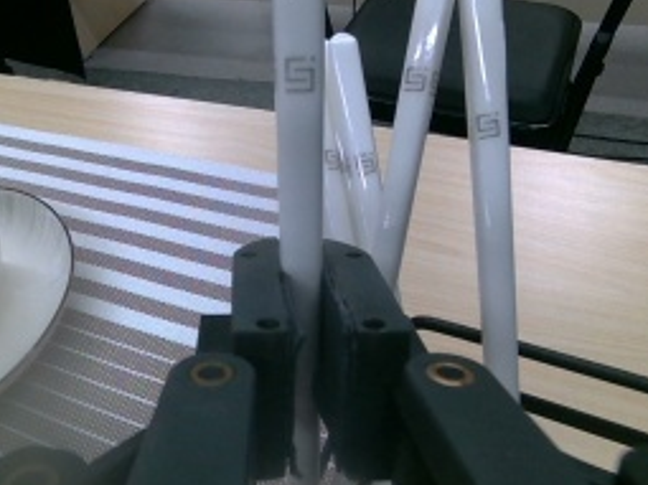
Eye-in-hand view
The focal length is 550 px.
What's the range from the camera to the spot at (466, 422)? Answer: 0.064 meters.
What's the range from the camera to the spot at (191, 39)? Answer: 1.900 meters.
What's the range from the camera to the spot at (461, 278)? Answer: 0.333 meters.
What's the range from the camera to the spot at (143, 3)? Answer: 2.108 meters.
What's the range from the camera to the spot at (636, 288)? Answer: 0.330 meters.
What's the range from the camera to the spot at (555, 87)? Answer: 0.880 meters.
